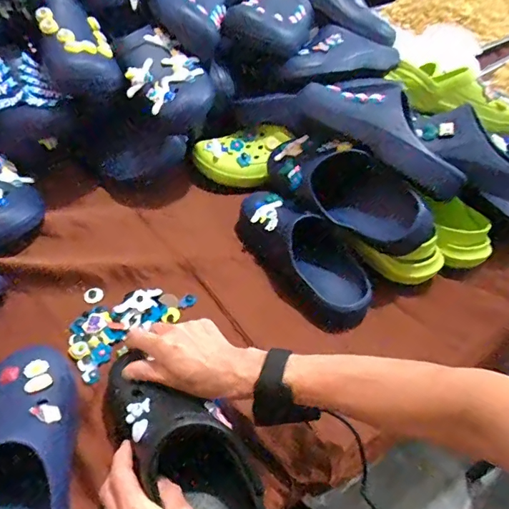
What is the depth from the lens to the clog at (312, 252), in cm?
64.5
